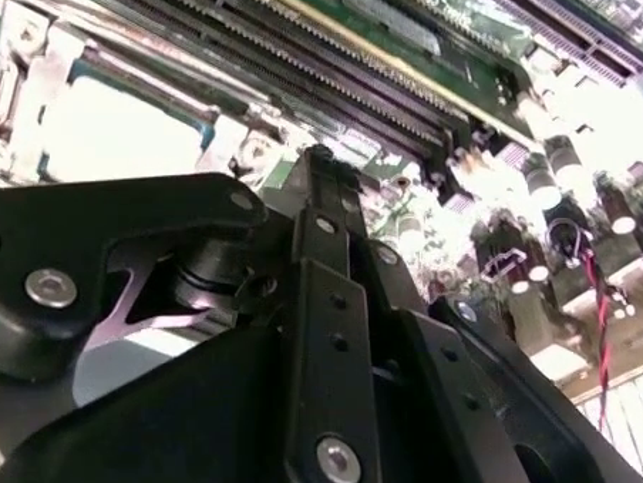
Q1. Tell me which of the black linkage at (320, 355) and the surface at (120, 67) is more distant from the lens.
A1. the surface at (120, 67)

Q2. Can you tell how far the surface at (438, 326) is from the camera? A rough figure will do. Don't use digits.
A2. ten centimetres

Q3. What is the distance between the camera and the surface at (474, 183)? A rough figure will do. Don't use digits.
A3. fifteen centimetres

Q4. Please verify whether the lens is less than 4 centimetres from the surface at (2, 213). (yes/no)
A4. no

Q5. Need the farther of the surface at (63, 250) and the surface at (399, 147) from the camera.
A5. the surface at (399, 147)

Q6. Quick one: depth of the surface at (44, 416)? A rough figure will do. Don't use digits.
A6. seven centimetres

